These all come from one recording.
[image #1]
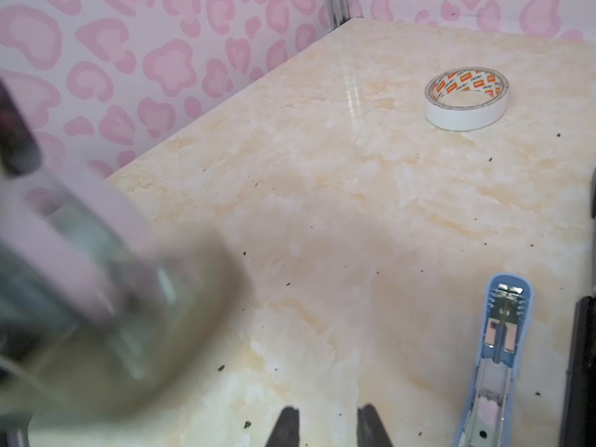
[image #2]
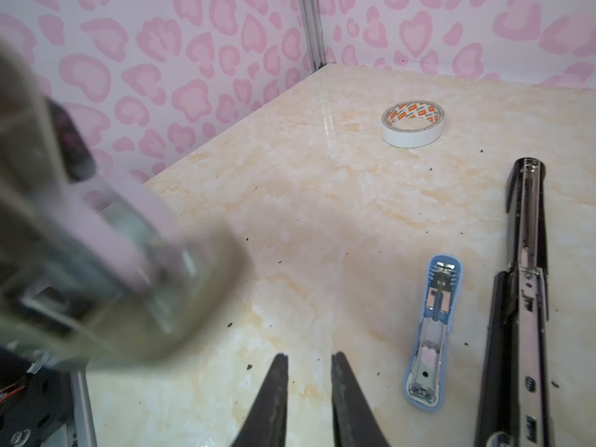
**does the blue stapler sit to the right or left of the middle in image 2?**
right

